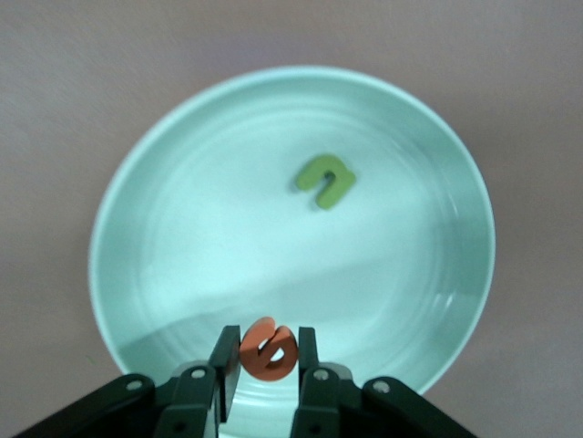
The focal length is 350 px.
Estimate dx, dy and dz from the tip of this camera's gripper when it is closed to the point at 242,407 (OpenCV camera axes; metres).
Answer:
(-0.019, 0.049, 0.040)

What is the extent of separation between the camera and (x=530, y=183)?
7.94 inches

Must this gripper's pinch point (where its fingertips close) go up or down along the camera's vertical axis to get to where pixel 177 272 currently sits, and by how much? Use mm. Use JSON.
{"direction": "up", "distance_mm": 33}

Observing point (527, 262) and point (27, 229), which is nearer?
point (27, 229)

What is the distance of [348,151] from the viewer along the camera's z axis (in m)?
0.178

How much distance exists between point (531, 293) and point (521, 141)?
0.321 ft

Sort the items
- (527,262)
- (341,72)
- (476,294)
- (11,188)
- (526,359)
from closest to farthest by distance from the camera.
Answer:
1. (341,72)
2. (11,188)
3. (476,294)
4. (527,262)
5. (526,359)

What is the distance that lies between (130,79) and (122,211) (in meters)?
0.061

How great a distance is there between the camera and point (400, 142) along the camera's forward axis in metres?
0.175

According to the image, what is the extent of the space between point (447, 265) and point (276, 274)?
0.313 ft

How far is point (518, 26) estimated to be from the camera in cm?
17.7

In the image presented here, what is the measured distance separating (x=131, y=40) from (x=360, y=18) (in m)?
0.106

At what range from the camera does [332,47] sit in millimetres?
169

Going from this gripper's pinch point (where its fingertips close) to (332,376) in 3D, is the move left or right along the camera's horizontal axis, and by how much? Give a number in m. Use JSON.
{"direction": "right", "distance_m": 0.024}

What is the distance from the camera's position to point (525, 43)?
179 millimetres

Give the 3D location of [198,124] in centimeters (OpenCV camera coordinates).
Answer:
(-4.2, -4.2, 15.4)

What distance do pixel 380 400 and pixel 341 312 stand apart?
0.335 ft

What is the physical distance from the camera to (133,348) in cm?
17.5

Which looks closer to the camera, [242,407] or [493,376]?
[242,407]

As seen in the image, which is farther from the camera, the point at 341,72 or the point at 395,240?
the point at 395,240

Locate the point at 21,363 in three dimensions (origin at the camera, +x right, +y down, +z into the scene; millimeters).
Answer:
(-151, 79, 193)

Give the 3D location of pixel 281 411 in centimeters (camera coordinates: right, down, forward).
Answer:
(-0.7, 11.3, 20.9)

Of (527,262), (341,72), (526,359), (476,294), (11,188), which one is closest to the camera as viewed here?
(341,72)

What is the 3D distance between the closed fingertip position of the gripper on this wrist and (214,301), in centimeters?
4.5

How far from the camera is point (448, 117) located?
18.5 cm

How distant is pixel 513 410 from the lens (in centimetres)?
24.8
